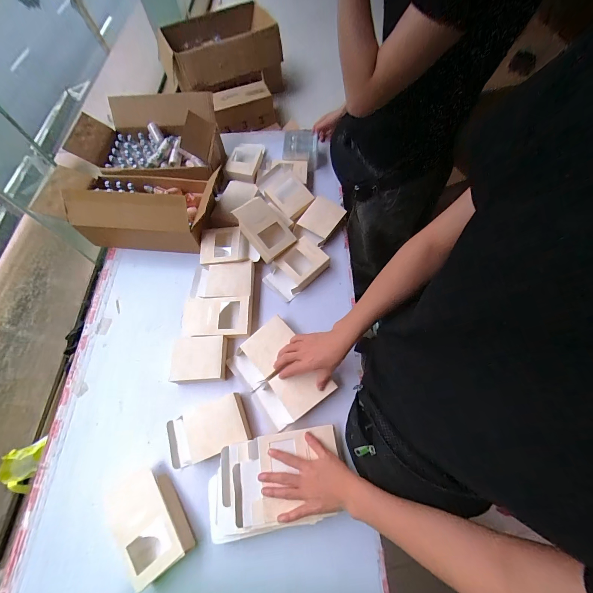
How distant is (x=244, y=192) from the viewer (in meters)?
0.769

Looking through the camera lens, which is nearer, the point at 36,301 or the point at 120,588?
the point at 120,588

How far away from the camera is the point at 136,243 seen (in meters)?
0.707

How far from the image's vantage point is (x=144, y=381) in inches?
23.69

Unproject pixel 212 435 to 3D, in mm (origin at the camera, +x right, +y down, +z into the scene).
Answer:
(-156, 258, 514)

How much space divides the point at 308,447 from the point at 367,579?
21.9cm

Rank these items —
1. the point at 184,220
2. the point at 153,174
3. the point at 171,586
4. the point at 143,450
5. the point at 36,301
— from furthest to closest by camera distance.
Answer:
the point at 36,301 → the point at 153,174 → the point at 184,220 → the point at 143,450 → the point at 171,586

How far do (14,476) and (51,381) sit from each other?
55.2cm

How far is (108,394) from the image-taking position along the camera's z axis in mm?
584

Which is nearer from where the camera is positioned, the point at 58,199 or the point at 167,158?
the point at 58,199

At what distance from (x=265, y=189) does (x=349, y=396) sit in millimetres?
550

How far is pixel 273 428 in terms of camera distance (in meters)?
0.549

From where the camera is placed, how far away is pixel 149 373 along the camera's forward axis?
609 mm

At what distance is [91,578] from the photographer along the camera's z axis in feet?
1.474

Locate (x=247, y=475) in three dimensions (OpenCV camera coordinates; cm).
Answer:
(-8.4, 30.4, 47.1)

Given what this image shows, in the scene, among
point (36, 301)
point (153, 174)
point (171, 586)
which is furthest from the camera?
point (36, 301)

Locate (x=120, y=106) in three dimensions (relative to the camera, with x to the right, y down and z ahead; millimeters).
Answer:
(-494, -532, 776)

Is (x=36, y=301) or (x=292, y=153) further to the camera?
(x=36, y=301)

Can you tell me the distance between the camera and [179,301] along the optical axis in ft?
2.199

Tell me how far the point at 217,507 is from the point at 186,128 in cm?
88.3

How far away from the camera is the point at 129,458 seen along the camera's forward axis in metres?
0.535

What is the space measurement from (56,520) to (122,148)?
0.880m

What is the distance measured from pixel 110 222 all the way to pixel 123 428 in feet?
1.504
